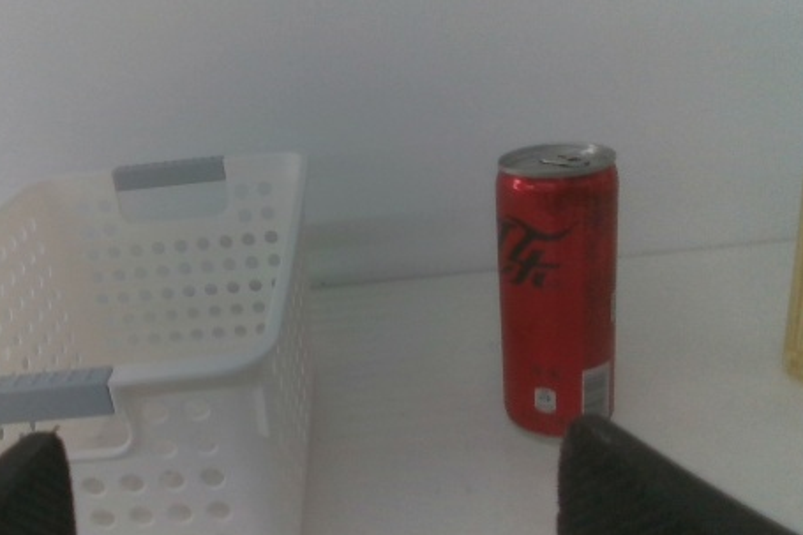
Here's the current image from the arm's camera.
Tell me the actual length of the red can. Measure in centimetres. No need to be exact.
15

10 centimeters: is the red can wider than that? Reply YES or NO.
NO.

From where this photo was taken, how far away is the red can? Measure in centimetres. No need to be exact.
36

